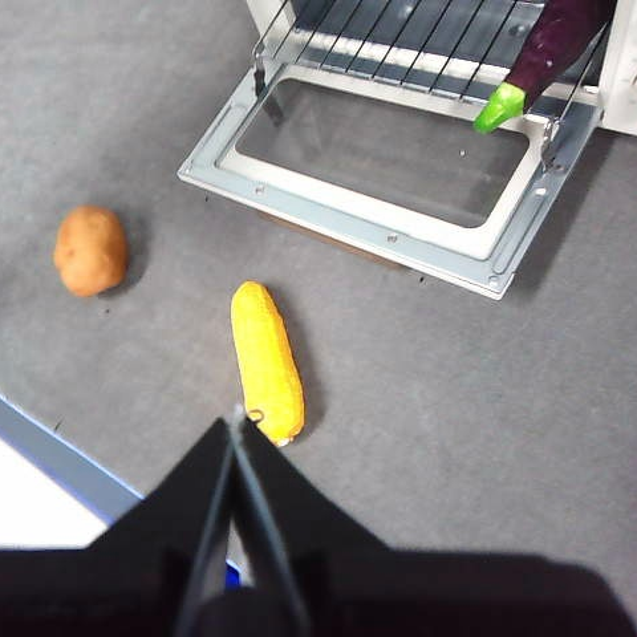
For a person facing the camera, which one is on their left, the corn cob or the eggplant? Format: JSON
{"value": "the eggplant"}
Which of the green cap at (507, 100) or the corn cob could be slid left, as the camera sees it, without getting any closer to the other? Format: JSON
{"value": "the corn cob"}
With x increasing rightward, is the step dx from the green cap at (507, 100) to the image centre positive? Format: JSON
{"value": "no"}
